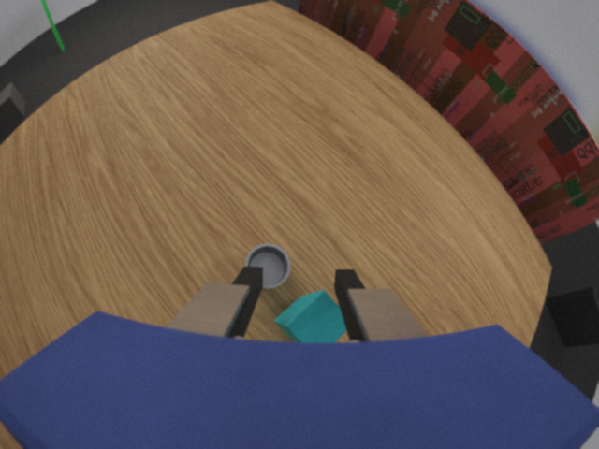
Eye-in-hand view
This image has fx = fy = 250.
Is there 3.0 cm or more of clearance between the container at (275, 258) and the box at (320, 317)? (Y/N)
N
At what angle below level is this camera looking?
68°
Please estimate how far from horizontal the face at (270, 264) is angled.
0°
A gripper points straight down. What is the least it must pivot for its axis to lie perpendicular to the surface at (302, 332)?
0°
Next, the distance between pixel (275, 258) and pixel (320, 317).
9.5 cm
